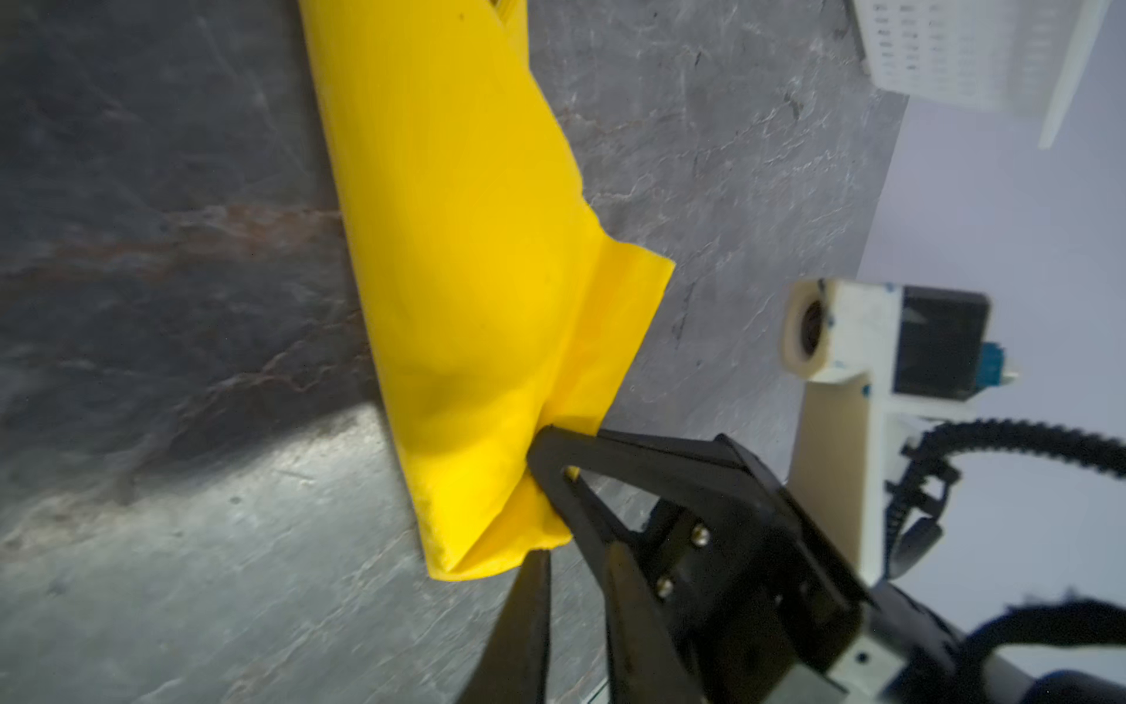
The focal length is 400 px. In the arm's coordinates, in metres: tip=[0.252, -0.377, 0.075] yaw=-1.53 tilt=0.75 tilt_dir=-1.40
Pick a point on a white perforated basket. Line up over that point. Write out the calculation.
White perforated basket: at (983, 54)
Going straight down, the gripper lands at: (469, 479)
Error right in the image ≈ 0.282 m
Error up in the image ≈ 0.142 m
Image right, in the arm's axes = (cos(yaw), sin(yaw)) = (cos(-1.53), sin(-1.53)) = (0.041, -0.999)
Image up, in the arm's axes = (-sin(yaw), cos(yaw)) = (0.999, 0.041)
Move = error right × image right + error up × image up = 0.282 × (0.041, -0.999) + 0.142 × (0.999, 0.041) = (0.153, -0.276) m
Target = tip + move = (0.252, -0.377) + (0.153, -0.276) = (0.405, -0.653) m
Length of the move = √(0.153² + (-0.276)²) = 0.316 m
Lined up before moving (within 0.02 m)? 0.316 ≥ 0.02, so no
